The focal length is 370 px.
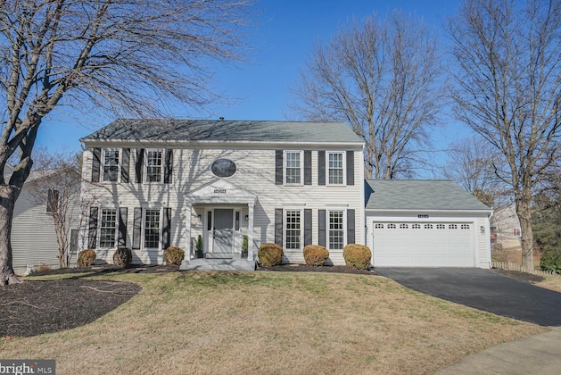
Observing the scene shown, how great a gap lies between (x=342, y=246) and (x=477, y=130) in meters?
11.1

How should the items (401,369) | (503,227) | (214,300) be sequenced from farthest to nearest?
(503,227) → (214,300) → (401,369)

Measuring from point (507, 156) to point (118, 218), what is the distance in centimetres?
1945

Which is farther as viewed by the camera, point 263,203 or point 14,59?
point 263,203

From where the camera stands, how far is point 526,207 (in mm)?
18371

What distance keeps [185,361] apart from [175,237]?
10795 mm

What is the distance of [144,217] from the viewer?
51.9 ft

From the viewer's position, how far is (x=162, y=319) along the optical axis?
25.9 feet

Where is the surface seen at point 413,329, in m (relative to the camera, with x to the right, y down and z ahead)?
(2.72, 2.91, 7.52)

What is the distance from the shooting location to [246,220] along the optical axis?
16052 millimetres

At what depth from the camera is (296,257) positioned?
1565 cm

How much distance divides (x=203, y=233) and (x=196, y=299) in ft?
21.2

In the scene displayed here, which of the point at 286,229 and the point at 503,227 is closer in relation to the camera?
the point at 286,229

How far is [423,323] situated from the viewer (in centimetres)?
804

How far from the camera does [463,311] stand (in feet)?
30.6

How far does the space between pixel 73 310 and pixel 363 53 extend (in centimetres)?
2488

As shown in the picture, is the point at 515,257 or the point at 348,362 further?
the point at 515,257

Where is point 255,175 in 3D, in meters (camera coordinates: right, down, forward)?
(-1.11, -0.53, 16.28)

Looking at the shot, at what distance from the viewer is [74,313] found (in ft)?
24.9

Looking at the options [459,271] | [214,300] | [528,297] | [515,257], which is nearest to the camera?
[214,300]

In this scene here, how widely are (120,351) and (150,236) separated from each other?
1040cm

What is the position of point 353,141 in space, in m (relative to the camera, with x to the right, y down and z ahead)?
(3.20, -2.01, 16.13)

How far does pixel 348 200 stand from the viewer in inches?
633
